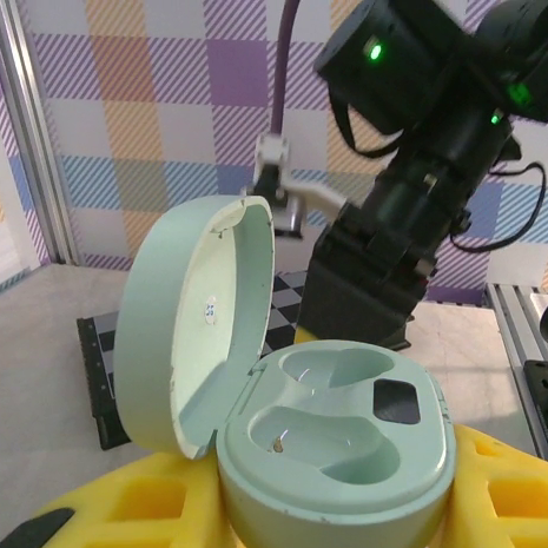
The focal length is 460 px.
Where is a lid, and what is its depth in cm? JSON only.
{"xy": [195, 305], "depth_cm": 10.5}
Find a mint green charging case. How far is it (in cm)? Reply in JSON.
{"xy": [331, 482], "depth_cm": 7.0}
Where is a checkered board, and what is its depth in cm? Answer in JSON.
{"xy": [98, 329], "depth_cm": 51.9}
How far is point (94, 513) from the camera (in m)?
0.065
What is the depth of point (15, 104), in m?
0.695
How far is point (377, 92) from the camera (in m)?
0.251
